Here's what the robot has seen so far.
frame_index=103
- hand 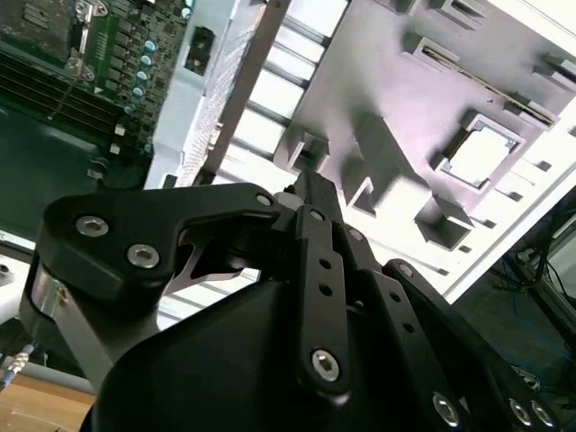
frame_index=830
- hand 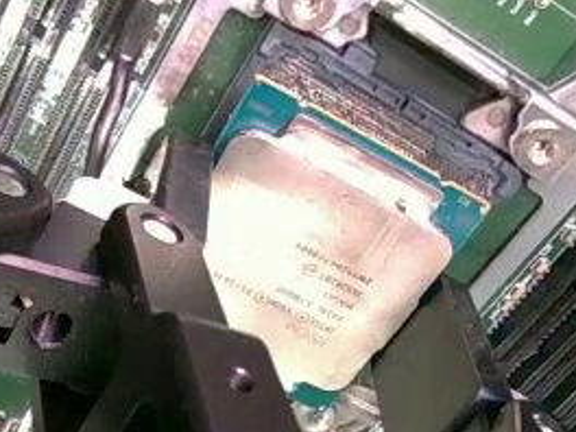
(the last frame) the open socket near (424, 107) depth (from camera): 151 mm
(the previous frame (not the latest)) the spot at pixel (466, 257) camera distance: 422 mm
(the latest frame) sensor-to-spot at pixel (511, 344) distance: 175 mm
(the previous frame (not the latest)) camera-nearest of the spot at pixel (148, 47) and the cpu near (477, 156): the spot at pixel (148, 47)
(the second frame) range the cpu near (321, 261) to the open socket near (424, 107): 32 mm
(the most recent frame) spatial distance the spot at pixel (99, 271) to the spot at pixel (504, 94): 74 mm
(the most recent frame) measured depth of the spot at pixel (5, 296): 103 mm
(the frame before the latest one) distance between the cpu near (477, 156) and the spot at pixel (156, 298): 337 mm
